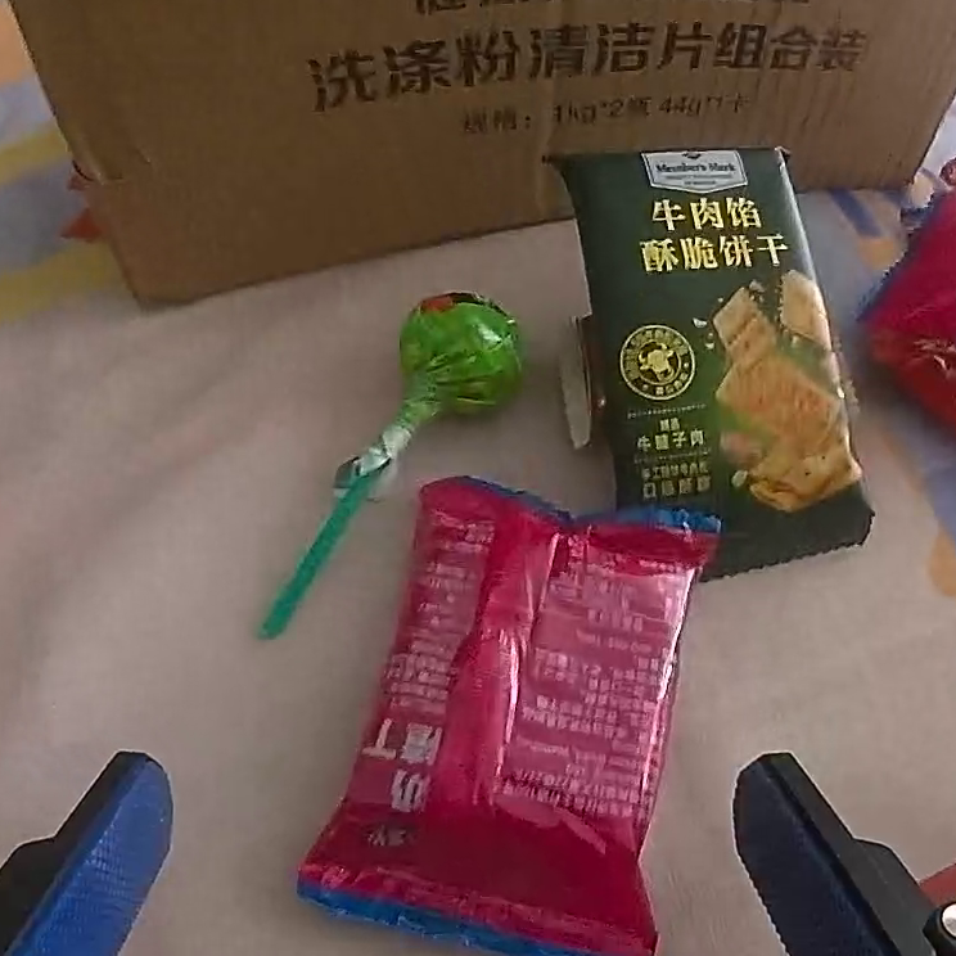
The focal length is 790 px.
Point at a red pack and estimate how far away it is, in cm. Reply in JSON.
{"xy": [494, 819], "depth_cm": 11.0}
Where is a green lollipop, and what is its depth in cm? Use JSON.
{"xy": [458, 343], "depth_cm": 14.4}
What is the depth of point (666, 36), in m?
0.139
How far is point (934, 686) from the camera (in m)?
0.130
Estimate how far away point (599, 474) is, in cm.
15.3
